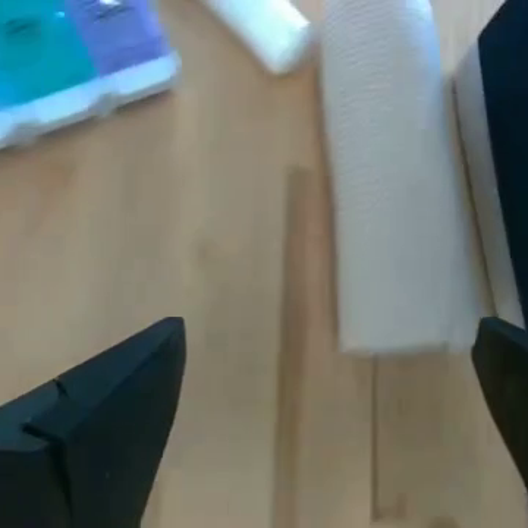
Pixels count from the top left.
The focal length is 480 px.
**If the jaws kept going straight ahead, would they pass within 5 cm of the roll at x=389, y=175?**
yes

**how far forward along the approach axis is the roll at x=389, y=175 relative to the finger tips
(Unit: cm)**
9.4 cm

